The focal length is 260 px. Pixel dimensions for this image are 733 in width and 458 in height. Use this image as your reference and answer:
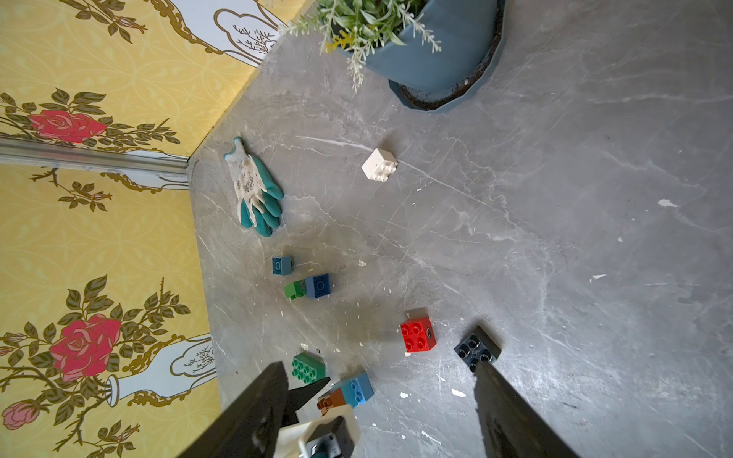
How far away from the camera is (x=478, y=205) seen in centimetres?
27.8

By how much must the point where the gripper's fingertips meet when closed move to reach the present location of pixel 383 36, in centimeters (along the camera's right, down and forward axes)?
(0.6, -18.4, 9.6)

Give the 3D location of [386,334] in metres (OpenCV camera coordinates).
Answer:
(0.017, 0.135, 0.358)

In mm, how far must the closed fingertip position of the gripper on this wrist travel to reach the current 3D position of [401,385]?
290

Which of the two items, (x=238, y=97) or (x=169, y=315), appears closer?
(x=238, y=97)

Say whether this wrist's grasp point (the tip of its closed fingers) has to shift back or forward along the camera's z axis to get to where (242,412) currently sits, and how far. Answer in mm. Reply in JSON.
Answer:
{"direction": "back", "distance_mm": 26}

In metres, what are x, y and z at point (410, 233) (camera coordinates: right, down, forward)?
(0.046, 0.004, 0.330)

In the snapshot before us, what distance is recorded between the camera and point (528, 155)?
24.9cm

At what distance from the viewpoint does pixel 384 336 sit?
0.360 metres

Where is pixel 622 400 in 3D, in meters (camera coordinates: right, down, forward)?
(0.206, 0.132, 0.214)

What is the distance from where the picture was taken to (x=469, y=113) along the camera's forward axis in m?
0.280

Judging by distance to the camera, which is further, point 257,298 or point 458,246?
point 257,298

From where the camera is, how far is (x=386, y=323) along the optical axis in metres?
0.358

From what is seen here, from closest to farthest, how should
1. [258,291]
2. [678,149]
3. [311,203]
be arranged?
[678,149] → [311,203] → [258,291]

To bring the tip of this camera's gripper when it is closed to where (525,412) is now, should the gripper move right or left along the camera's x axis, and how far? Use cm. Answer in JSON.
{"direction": "right", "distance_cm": 4.0}

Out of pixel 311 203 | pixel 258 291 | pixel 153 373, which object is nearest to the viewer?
pixel 311 203

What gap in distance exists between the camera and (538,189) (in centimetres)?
24.4

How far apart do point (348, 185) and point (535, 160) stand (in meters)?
0.242

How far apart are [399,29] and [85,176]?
0.859 m

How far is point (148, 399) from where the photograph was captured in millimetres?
622

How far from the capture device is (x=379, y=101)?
35.3 cm

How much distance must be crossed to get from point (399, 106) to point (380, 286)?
22.5 centimetres

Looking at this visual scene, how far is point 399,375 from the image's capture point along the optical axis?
13.67 inches

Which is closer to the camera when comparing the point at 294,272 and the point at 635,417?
the point at 635,417

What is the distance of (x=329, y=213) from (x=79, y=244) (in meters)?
0.644

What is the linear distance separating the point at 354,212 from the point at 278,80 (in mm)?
306

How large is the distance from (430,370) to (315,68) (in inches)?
18.09
